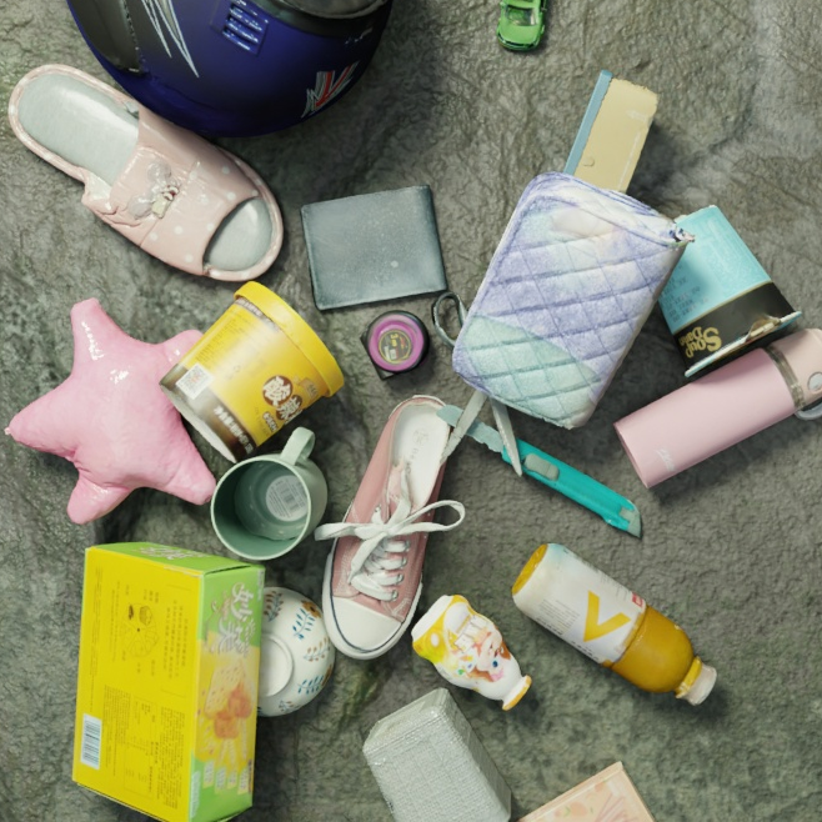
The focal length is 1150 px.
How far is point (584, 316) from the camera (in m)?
0.887
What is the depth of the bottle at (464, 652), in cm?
100.5
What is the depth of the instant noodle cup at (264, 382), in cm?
96.0
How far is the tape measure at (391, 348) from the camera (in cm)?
101.3
